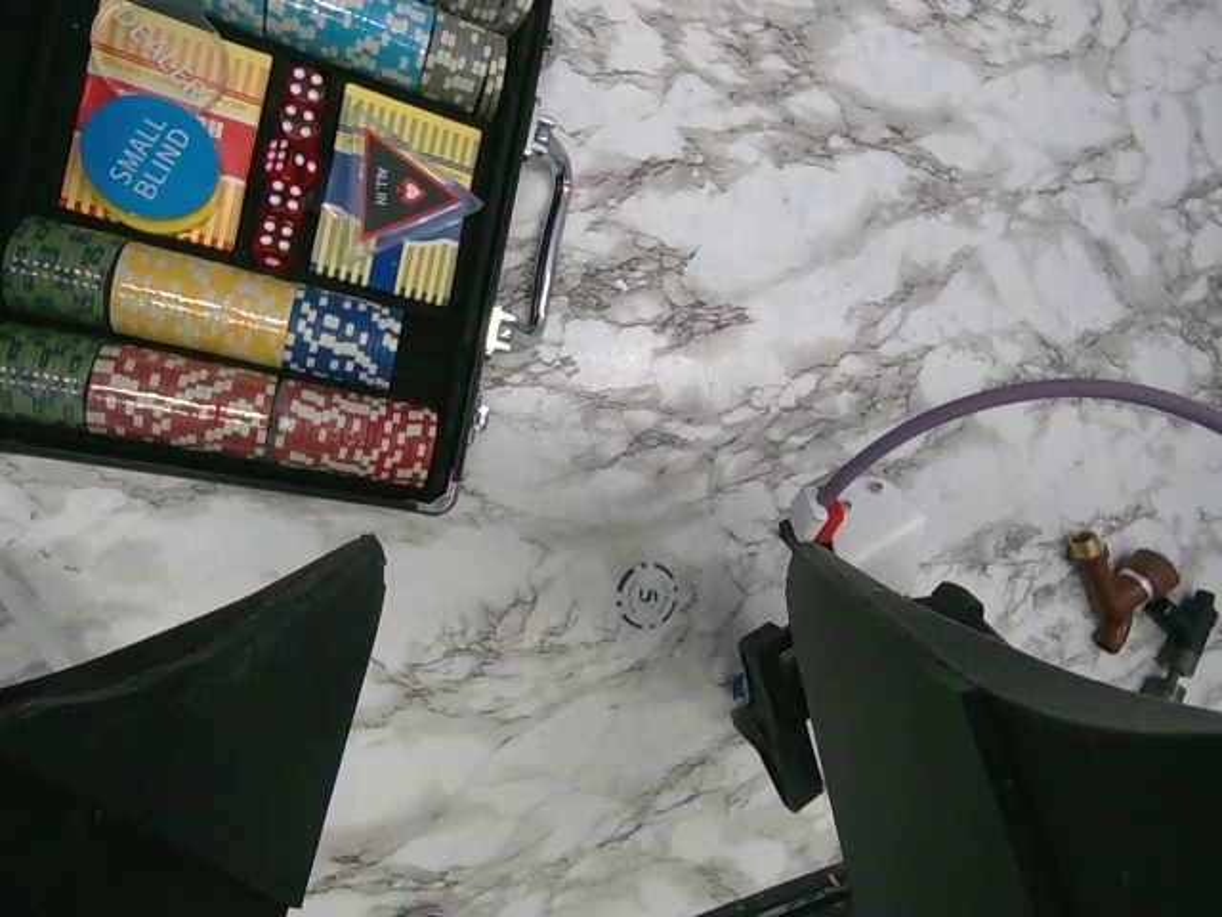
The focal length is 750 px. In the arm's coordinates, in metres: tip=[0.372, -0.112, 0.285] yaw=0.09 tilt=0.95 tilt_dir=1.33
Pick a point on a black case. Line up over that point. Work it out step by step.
Black case: pixel (44, 39)
Where the gripper would land: (407, 507)
Offset right in the image ~ -0.141 m
Offset up in the image ~ 0.190 m
Image right, in the arm's axes = (cos(yaw), sin(yaw)) = (cos(0.09), sin(0.09)) = (0.996, 0.090)
Image up, in the arm's axes = (-sin(yaw), cos(yaw)) = (-0.090, 0.996)
Move = offset right * image right + offset up * image up = -0.141 * (0.996, 0.090) + 0.190 * (-0.090, 0.996) = (-0.158, 0.177) m
Goal = tip + move = (0.372, -0.112) + (-0.158, 0.177) = (0.214, 0.065) m
Distance to move = sqrt((-0.158)**2 + 0.177**2) = 0.237 m
Lined up before moving (within 0.02 m)? 0.237 >= 0.02, so no
